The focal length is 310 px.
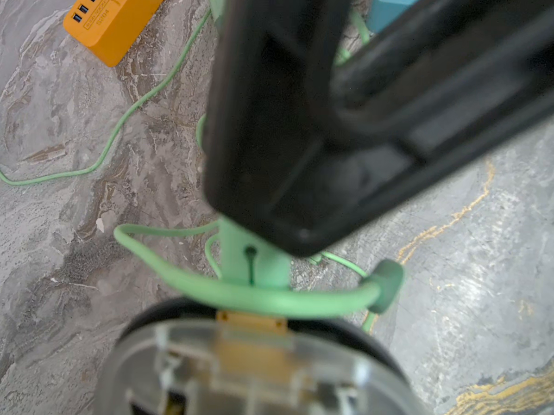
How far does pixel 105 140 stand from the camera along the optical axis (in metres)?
0.267

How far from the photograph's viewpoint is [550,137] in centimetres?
21.9

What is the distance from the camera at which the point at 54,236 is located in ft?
0.856

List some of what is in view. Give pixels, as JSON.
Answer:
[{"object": "green plug", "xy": [254, 263]}, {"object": "wireless mouse", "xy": [257, 387]}]

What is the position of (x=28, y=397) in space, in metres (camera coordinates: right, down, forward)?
(-0.205, 0.146, 0.244)

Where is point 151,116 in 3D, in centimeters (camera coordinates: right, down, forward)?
(-11.2, -7.6, 26.3)

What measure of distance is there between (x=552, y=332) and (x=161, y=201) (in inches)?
10.69

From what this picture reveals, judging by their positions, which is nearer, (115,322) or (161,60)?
(115,322)

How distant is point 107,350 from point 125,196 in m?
0.116

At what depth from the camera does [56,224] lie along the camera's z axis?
26.2 cm

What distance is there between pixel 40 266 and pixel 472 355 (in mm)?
333

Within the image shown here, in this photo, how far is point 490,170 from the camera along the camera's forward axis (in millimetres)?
221

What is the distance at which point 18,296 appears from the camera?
0.258m

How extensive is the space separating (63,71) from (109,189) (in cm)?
13.3

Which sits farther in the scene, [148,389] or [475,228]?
[475,228]

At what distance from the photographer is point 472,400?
206 mm

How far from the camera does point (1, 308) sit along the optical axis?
259 mm
